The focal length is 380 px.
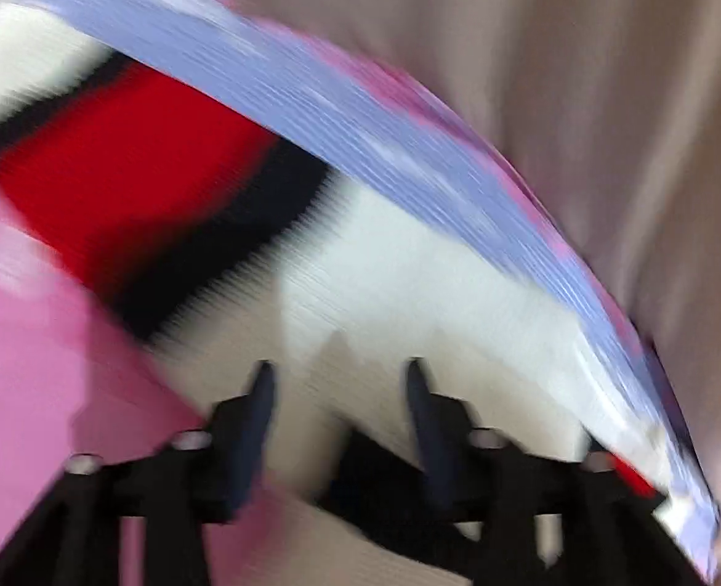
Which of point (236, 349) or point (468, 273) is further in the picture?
point (468, 273)

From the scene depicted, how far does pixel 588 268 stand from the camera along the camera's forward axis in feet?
1.190

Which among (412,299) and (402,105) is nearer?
(412,299)

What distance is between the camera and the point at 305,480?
0.159 meters

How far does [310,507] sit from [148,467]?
4.18 inches

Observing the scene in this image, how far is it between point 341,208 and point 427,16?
190mm

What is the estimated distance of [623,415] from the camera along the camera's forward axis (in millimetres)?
308

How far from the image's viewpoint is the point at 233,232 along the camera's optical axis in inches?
7.36

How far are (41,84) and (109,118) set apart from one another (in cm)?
7.0

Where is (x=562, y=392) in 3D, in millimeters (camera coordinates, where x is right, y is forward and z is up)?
(160, 262, -81)

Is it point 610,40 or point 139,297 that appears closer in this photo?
point 139,297

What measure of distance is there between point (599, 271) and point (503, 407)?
225mm

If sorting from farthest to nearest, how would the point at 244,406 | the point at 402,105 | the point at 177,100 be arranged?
the point at 402,105, the point at 177,100, the point at 244,406

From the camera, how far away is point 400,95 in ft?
1.036

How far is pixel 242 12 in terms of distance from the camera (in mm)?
270

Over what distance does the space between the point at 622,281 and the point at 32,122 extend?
522 millimetres

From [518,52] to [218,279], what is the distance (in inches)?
11.15

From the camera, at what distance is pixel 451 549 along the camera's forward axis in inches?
6.90

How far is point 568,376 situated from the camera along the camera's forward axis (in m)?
0.268

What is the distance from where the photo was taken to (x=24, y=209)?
13.2 centimetres

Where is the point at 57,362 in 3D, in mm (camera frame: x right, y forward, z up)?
(-130, 123, -33)

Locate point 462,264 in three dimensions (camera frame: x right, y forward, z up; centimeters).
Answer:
(7.1, 25.8, 2.0)

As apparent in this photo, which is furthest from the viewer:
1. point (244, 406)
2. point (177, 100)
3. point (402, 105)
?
point (402, 105)
